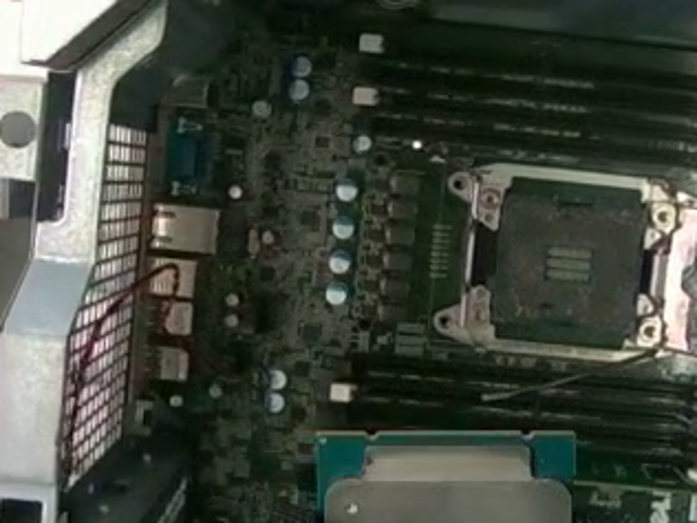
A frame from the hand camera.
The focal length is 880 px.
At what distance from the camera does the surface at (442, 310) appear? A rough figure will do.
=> Somewhere near 36 centimetres.
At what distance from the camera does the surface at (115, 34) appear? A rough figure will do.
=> Somewhere near 22 centimetres.
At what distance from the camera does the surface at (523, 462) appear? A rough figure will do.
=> Somewhere near 16 centimetres.
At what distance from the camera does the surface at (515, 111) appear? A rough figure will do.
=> Somewhere near 35 centimetres.
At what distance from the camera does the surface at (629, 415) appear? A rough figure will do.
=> Somewhere near 36 centimetres.
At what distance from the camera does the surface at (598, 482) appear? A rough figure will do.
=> Somewhere near 36 centimetres.
